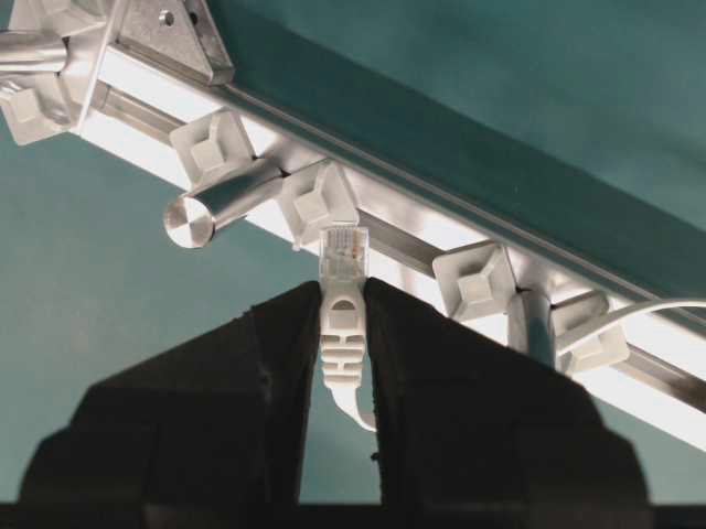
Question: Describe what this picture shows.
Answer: Two black gripper fingers hold a white network cable with a clear plug, in front of a metal rail fitted with shiny round pegs and pale square pieces, over a green surface.

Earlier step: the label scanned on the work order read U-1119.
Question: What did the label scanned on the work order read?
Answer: It read U-1119.

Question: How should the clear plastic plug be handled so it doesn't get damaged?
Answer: Hold it gently by its sides and avoid squeezing or bending its small locking tab.

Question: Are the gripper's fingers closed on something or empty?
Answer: They are closed on something.

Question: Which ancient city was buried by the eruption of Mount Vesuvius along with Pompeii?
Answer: Herculaneum was buried along with Pompeii.

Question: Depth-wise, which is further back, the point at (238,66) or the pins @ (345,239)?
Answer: The point at (238,66)

